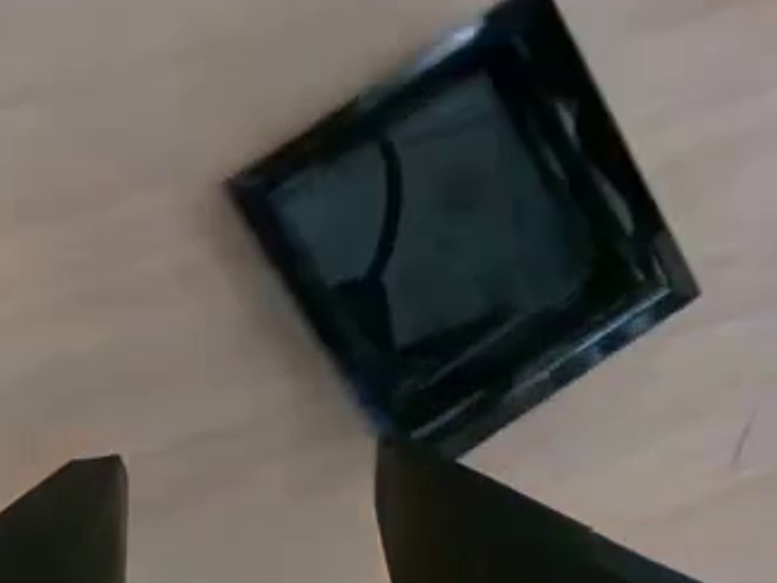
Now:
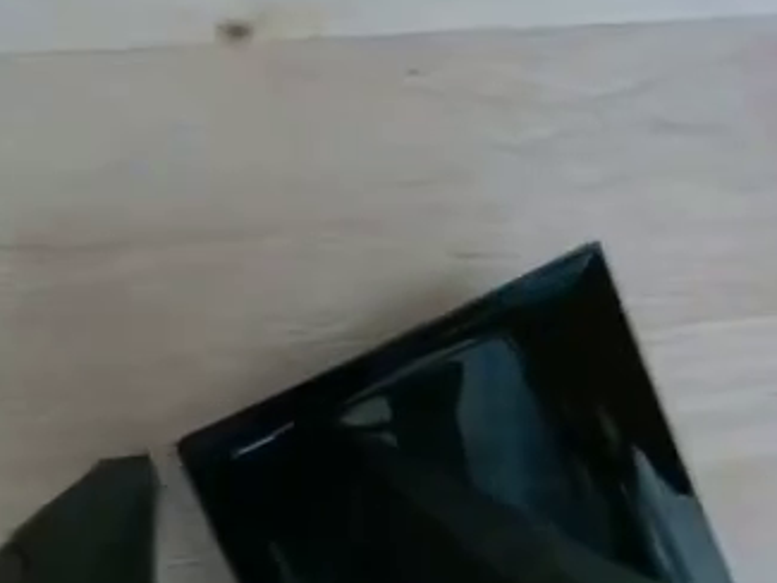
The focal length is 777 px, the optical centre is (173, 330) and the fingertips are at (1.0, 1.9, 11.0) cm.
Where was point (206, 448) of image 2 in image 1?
[250, 185]
